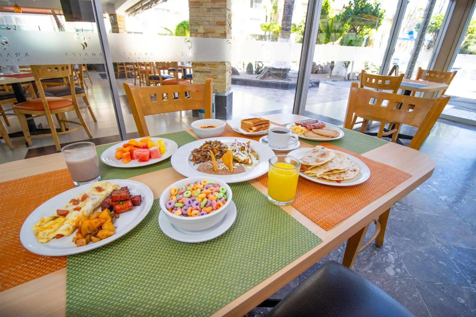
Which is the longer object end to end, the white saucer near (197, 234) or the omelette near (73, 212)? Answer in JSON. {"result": "omelette"}
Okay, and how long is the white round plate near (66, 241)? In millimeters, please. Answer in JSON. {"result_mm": 289}
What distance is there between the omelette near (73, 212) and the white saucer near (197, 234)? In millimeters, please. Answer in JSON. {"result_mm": 265}
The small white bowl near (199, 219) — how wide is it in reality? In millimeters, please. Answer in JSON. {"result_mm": 132}
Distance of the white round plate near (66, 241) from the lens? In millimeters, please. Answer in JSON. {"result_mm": 517}
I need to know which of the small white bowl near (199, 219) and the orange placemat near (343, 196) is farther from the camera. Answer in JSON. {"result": "orange placemat"}
